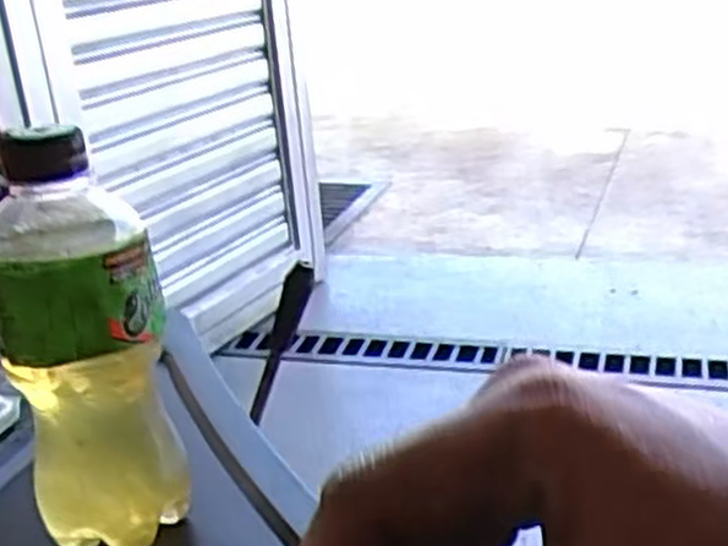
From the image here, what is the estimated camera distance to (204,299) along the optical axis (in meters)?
2.075

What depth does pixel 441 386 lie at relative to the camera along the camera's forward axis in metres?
1.770

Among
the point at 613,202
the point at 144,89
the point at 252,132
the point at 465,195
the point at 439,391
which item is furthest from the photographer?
the point at 465,195

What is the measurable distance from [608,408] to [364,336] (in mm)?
1809

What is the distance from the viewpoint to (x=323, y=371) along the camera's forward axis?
1.922 m

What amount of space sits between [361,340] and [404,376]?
180 millimetres

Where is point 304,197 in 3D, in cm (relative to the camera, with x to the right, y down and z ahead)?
(-15.1, -19.2, 241.5)

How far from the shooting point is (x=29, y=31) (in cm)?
163.9

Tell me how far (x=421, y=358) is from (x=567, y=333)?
1.024 ft

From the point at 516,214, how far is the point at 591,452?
2516 millimetres

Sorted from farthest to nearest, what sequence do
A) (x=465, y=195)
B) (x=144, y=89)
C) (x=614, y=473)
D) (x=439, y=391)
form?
(x=465, y=195) → (x=144, y=89) → (x=439, y=391) → (x=614, y=473)

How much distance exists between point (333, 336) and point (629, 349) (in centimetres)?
63.8

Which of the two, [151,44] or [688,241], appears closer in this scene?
[151,44]

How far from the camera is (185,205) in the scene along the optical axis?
207.4 cm

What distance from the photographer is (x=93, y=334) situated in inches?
13.49

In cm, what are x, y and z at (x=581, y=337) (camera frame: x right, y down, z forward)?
(45.5, 13.4, 190.5)

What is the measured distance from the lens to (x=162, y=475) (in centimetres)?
39.1

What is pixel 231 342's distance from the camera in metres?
2.078

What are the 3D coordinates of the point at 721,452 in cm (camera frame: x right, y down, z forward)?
(8.1, 4.1, 20.2)

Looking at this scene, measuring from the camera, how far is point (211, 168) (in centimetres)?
212.4

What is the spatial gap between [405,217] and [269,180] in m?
0.654

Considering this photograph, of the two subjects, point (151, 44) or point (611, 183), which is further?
point (611, 183)

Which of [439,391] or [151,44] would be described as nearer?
[439,391]
